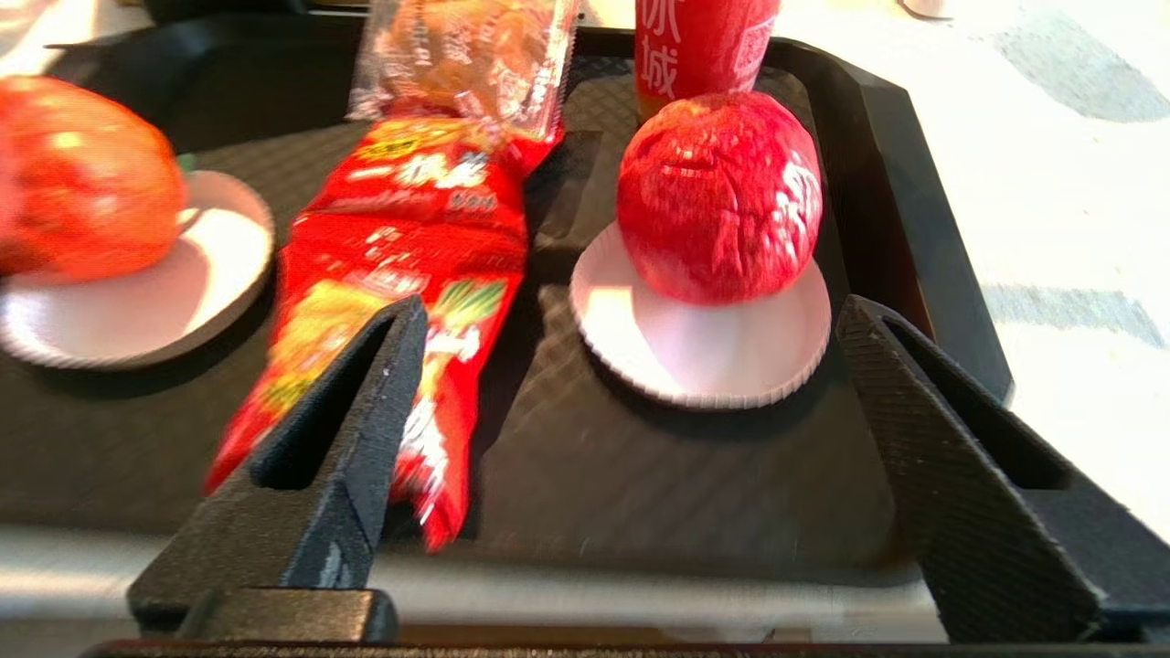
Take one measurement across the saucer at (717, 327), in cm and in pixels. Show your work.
Physical size ≈ 10.6 cm
Opposite edges: (568, 297), (825, 349)
Size in the image = √((825 − 568)² + (349 − 297)²) = 262 px
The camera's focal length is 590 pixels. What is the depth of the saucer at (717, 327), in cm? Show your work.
Depth = focal length × physical size ÷ size in the image = 590 × 10.6 ÷ 262 = 23.9 cm
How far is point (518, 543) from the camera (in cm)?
20.9
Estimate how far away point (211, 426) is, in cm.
22.1
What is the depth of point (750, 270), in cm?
20.4
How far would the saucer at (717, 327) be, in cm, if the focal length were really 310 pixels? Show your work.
Depth = focal length × physical size ÷ size in the image = 310 × 10.6 ÷ 262 = 12.5 cm
